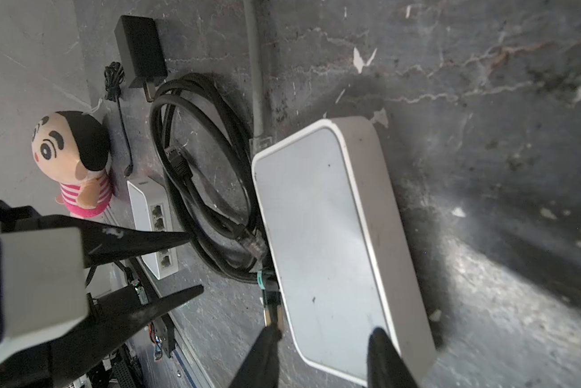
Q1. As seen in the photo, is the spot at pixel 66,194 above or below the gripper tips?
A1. Above

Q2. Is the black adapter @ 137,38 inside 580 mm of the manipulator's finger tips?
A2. Yes

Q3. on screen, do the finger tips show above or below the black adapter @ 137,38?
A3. Below

